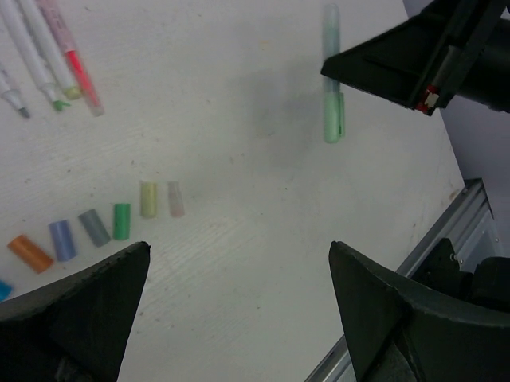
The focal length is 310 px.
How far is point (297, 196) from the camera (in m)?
0.38
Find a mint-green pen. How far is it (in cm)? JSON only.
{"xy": [333, 97], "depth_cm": 27.4}
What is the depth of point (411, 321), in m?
0.07
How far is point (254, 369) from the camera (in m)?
0.33
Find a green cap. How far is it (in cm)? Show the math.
Position in the image: (121, 208)
Edge pixels: (121, 240), (122, 203)
Apparent size = √((122 - 121)² + (240 - 203)²) = 37 px
True size ≈ 3.1 cm
Distance = focal length · true size / apparent size = 310 · 3.1 / 37 = 26.0 cm
